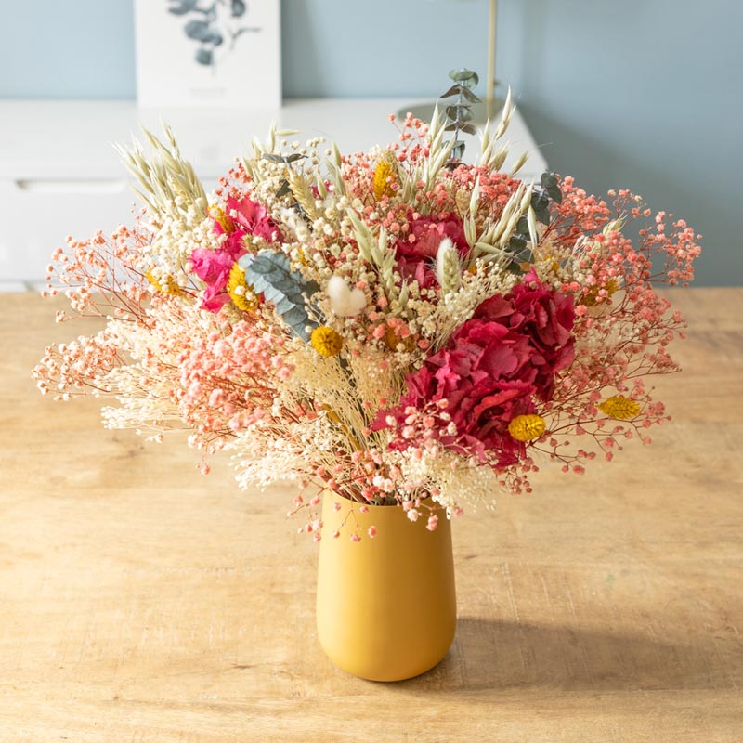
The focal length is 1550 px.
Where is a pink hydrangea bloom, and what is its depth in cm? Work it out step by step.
Position in the image: (493, 371)
Edge pixels: (404, 448), (564, 295)
Size in pixels = √((564 − 404)² + (448 − 295)²) = 221 px
True size ≈ 15.3 cm
Distance from the camera = focal length × true size / size in pixels = 1550 × 15.3 / 221 = 107.3 cm
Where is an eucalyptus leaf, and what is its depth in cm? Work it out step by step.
Position in the image: (280, 288)
Edge pixels: (250, 254), (309, 338)
Size in pixels = √((309 − 250)² + (338 − 254)²) = 103 px
True size ≈ 7.1 cm
Distance from the camera = focal length × true size / size in pixels = 1550 × 7.1 / 103 = 106.8 cm
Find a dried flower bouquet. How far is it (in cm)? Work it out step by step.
Position in the image: (378, 316)
Edge pixels: (48, 293), (680, 325)
Size in pixels = √((680 − 48)² + (325 − 293)²) = 633 px
True size ≈ 46.0 cm
Distance from the camera = focal length × true size / size in pixels = 1550 × 46.0 / 633 = 112.6 cm
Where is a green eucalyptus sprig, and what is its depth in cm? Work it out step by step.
Position in the image: (460, 110)
Edge pixels: (452, 169), (464, 69)
Size in pixels = √((464 − 452)² + (169 − 69)²) = 101 px
True size ≈ 7.7 cm
Distance from the camera = focal length × true size / size in pixels = 1550 × 7.7 / 101 = 118.2 cm
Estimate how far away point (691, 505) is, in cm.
154.3
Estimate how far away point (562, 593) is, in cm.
140.7
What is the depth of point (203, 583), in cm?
142.0
